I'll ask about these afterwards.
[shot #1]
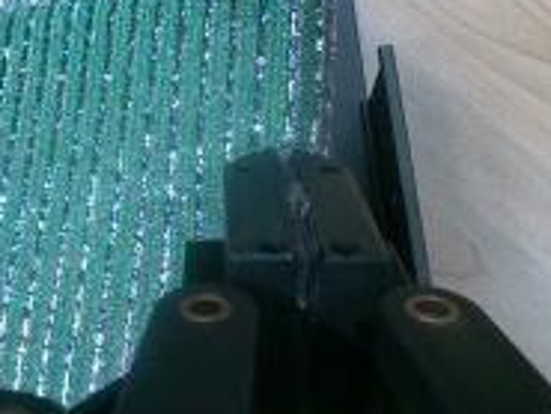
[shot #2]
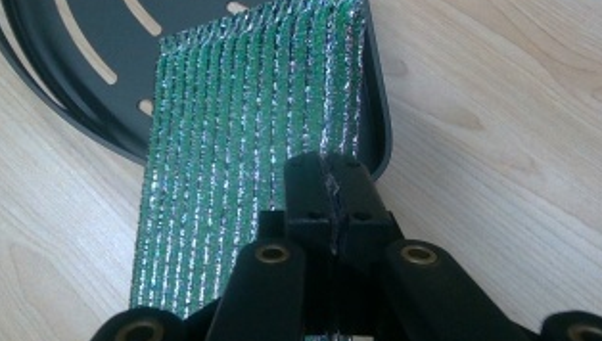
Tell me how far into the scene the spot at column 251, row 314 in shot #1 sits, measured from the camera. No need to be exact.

around 7 cm

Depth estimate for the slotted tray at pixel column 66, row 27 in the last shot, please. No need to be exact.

around 25 cm

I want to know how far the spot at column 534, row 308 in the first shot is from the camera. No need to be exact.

around 18 cm

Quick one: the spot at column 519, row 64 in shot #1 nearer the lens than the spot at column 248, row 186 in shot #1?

no

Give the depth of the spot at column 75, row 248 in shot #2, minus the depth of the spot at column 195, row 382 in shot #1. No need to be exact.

16 cm

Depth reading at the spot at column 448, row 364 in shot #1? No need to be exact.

around 7 cm

